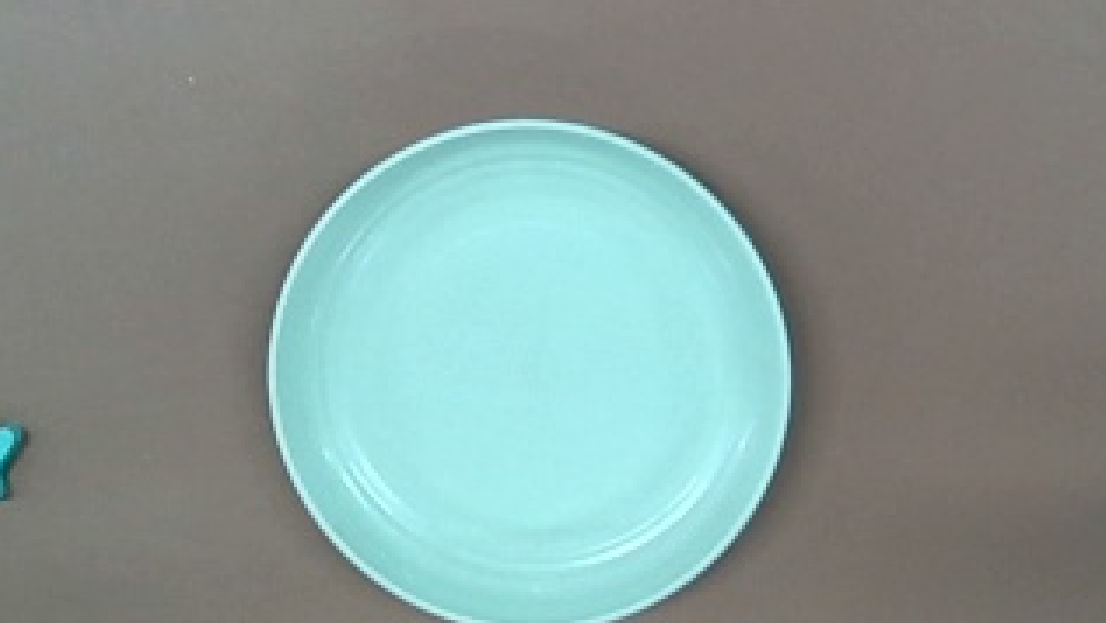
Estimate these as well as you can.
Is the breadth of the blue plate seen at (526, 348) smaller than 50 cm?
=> yep
